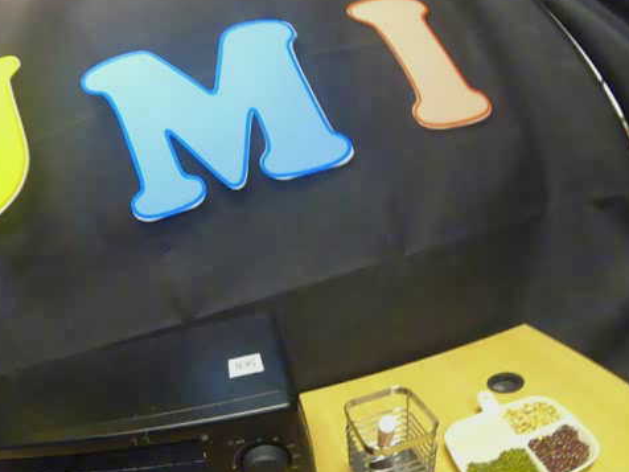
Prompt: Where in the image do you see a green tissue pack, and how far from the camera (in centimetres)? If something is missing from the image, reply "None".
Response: None

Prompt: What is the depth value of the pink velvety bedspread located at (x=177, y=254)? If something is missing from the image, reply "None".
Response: None

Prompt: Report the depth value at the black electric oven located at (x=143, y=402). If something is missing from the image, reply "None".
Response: Estimated at 30.6 cm.

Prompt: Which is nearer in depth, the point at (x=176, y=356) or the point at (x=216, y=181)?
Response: The point at (x=176, y=356) is closer to the camera.

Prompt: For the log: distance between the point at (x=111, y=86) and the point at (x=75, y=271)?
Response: Approximately 34.0 cm.

